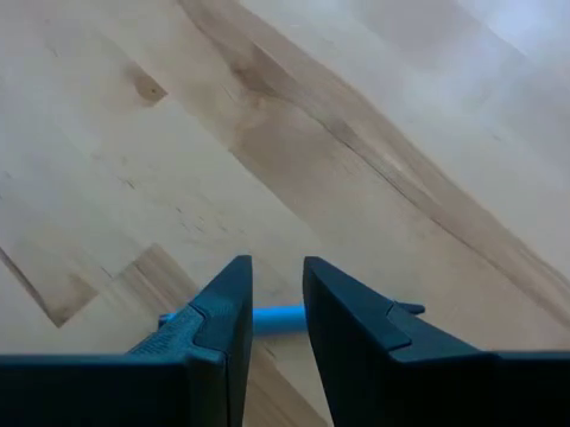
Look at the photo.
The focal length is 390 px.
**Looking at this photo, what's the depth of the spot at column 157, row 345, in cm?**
5.9

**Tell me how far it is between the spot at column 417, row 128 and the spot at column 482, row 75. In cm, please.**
4.3

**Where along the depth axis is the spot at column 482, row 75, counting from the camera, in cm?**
17.9

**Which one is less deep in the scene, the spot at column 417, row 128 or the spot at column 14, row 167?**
spot at column 14, row 167

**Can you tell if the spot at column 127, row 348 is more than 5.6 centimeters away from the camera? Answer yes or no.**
yes

